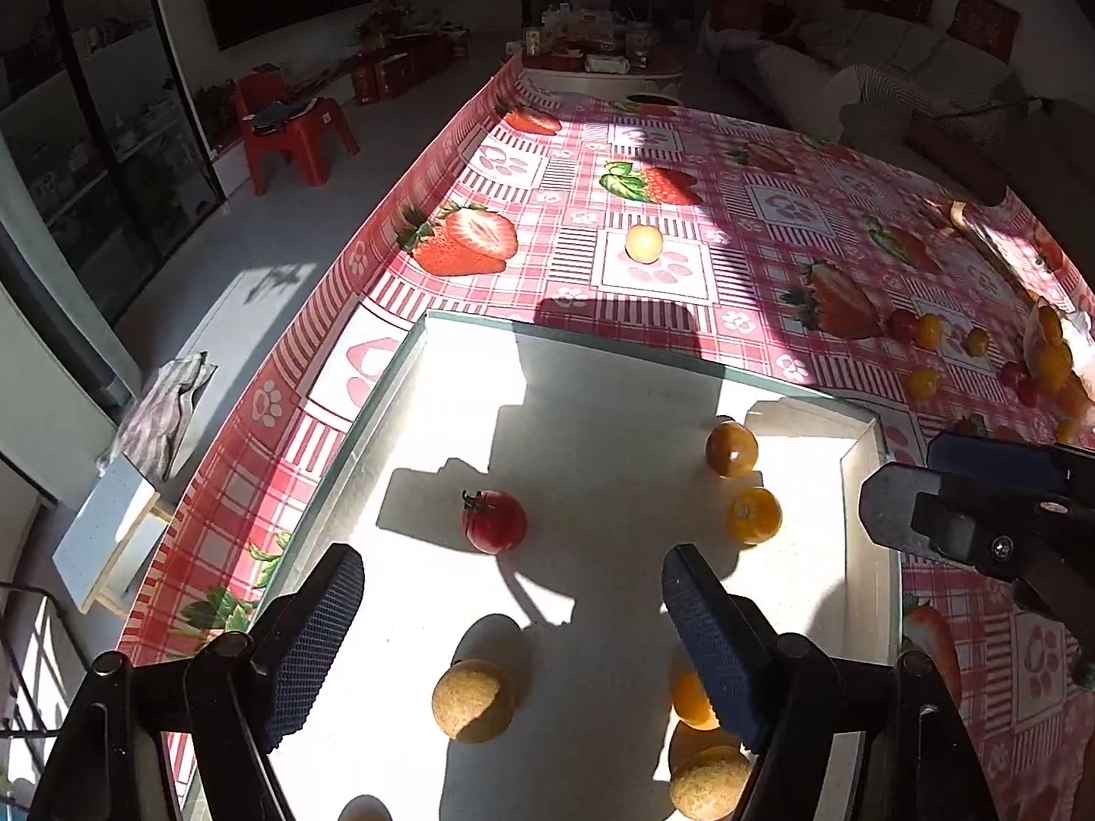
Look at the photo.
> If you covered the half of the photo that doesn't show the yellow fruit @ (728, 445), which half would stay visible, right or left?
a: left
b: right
b
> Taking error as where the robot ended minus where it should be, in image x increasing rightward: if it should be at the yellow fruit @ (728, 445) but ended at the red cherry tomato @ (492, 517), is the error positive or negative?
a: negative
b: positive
a
